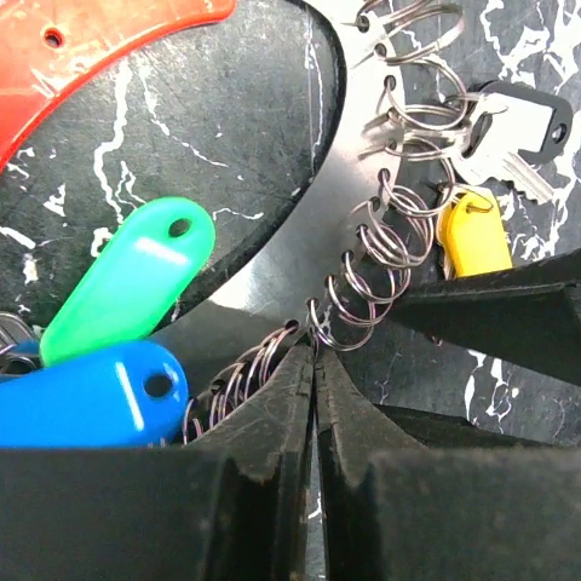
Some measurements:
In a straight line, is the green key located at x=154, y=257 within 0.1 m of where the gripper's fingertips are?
Yes
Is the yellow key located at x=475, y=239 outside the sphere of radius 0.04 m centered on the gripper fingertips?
Yes
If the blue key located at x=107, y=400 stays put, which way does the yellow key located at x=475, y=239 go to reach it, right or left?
Left
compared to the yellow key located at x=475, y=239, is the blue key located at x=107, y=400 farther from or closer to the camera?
Closer
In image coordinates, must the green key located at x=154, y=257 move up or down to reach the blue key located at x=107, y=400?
Down
